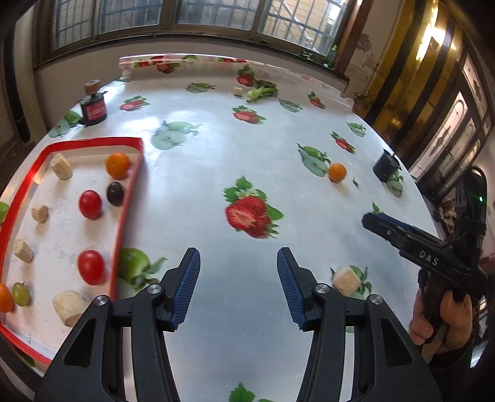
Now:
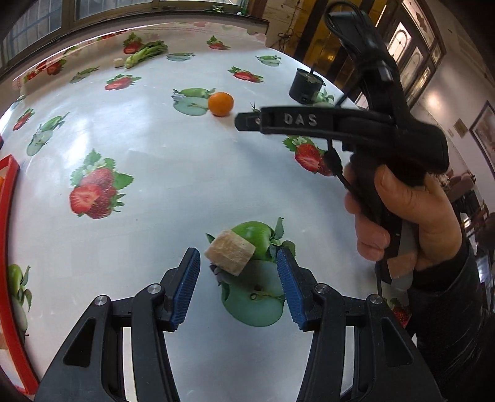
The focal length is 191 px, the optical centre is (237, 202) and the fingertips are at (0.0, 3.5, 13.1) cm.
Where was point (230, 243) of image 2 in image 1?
[352, 276]
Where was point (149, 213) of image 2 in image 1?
[297, 245]
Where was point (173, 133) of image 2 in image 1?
[306, 187]
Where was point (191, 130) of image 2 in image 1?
[318, 188]
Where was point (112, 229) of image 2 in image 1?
[270, 250]
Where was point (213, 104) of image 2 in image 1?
[332, 171]
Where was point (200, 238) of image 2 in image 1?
[327, 269]
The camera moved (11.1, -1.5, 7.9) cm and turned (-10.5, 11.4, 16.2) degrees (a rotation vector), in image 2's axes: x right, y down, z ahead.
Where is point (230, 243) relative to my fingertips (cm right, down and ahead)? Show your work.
Same point in image 1: (352, 276)
Lens distortion: too large to triangulate
Estimated depth ≈ 13.2 cm
Right of the camera = (x - centre x) · depth / focal length = (230 - 237) · 13.2 / 191 = -0.5 cm
Down from the camera = (y - centre y) · depth / focal length = (243 - 202) · 13.2 / 191 = 2.8 cm
Offset = (right, down, depth) - fingertips = (-0.5, 2.8, 13.2) - (0.0, 3.5, 13.1) = (-0.5, -0.7, 0.1) cm
Between the fingers? yes
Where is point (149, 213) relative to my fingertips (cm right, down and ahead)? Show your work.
Same point in image 1: (297, 245)
Lens distortion: too large to triangulate
Estimated depth ≈ 15.6 cm
Right of the camera ≈ -7.8 cm
Down from the camera ≈ 0.9 cm
Offset = (right, down, depth) - fingertips = (-7.8, 0.9, 15.6) - (0.0, 3.5, 13.1) = (-7.8, -2.6, 2.5) cm
Between the fingers? no
